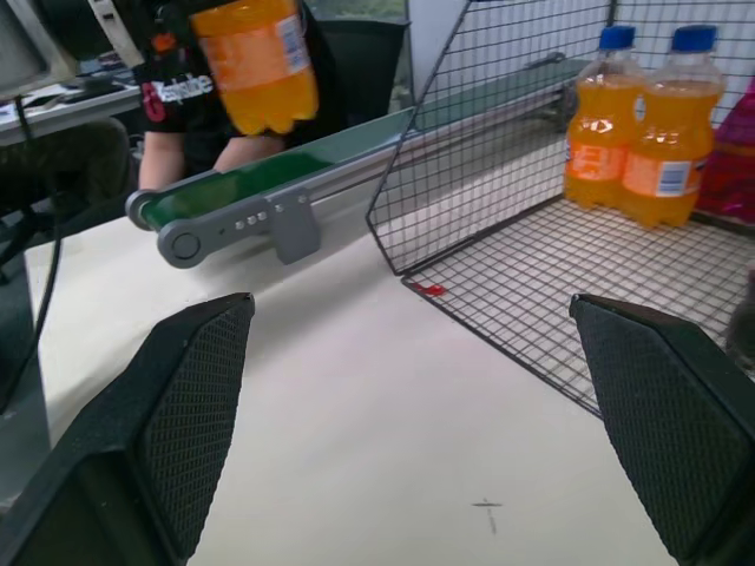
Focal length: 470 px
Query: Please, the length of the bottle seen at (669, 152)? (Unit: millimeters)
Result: 157
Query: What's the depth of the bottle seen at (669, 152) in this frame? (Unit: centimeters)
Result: 37.5
